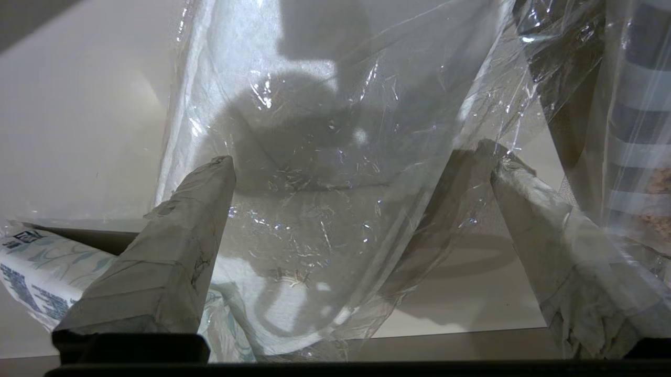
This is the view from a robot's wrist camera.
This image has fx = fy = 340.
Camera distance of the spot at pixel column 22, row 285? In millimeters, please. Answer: 220 millimeters.
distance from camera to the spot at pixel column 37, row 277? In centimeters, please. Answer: 20.9 centimeters.
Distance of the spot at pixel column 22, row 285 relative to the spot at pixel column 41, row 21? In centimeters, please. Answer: 17.3 centimeters.
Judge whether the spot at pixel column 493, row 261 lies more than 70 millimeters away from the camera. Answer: Yes.
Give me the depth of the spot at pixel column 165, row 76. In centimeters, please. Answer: 14.6 centimeters.
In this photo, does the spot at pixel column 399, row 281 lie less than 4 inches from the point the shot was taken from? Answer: No.
